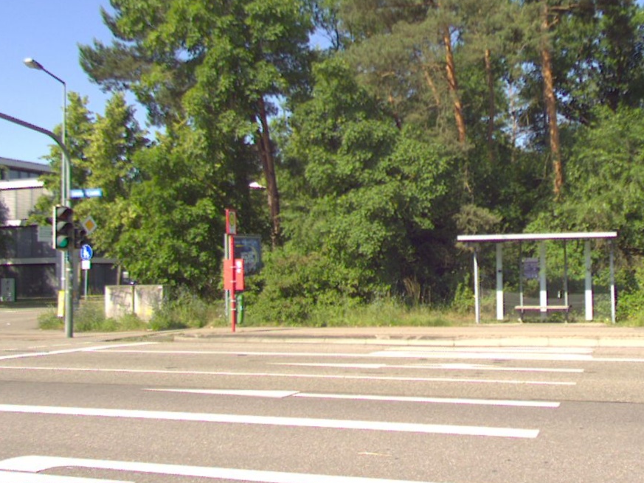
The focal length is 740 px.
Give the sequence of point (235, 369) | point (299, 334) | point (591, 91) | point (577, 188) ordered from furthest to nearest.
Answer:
point (591, 91)
point (577, 188)
point (299, 334)
point (235, 369)

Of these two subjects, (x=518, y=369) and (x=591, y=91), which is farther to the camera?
(x=591, y=91)

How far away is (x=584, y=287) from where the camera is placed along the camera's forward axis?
19.9 m

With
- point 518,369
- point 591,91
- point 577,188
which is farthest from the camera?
point 591,91

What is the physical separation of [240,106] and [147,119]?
23.9 feet

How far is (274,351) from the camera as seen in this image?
14.9 metres

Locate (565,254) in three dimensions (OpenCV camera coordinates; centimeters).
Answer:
(697, 36, 2036)

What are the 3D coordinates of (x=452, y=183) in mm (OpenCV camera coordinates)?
(4085, -1766, 22474)

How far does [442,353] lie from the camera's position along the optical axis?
13466 millimetres

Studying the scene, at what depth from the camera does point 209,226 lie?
26226 mm

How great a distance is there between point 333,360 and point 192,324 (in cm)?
1141

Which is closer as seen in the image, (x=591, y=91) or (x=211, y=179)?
(x=211, y=179)

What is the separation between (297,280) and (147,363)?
997 cm

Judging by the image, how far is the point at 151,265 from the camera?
84.4 ft

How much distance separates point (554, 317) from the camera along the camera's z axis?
21.1 metres

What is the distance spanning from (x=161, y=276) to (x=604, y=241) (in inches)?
576

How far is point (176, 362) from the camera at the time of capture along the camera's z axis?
12876 millimetres

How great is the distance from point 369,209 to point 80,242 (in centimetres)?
786

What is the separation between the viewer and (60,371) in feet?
38.6

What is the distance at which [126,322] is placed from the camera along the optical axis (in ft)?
80.5

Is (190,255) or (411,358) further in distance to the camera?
(190,255)

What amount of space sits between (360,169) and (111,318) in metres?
9.50

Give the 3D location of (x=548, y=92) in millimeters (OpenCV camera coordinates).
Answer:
(8116, -5190, 25555)
